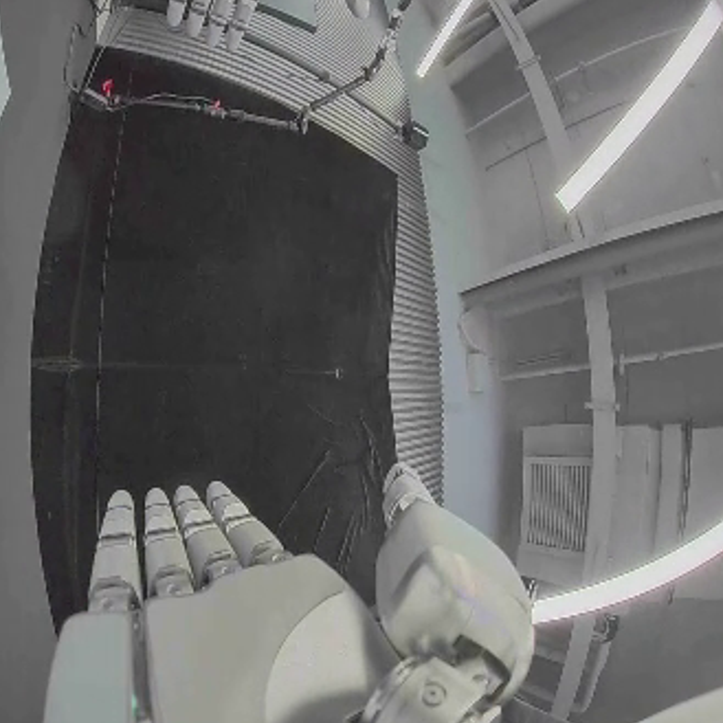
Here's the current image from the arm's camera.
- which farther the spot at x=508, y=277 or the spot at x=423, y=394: the spot at x=508, y=277
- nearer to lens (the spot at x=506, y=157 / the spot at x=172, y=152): the spot at x=172, y=152
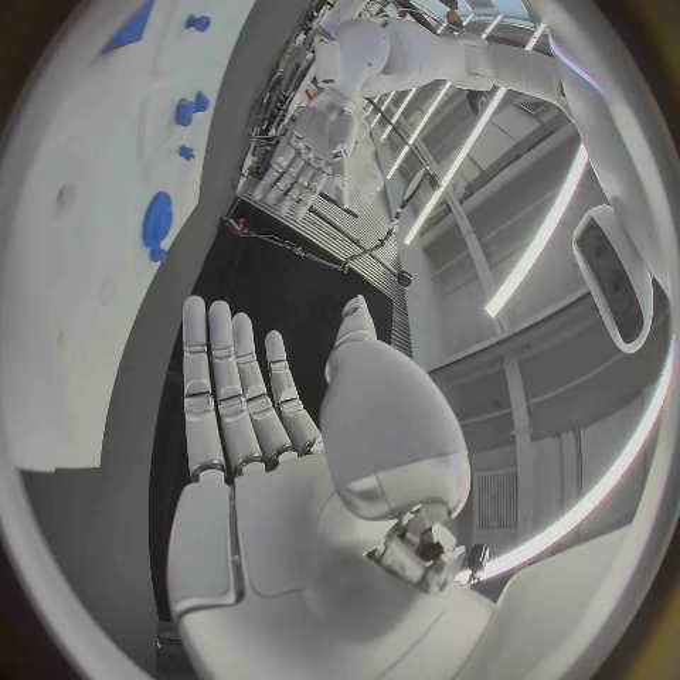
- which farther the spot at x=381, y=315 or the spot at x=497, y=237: the spot at x=497, y=237
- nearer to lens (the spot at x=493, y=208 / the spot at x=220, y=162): the spot at x=220, y=162
